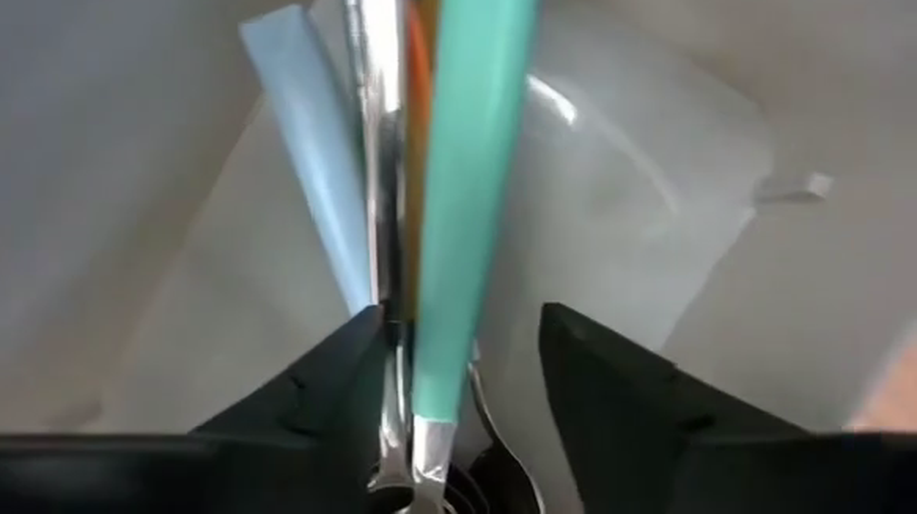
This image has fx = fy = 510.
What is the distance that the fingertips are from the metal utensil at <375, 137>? 44mm
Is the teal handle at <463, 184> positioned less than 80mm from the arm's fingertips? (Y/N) Y
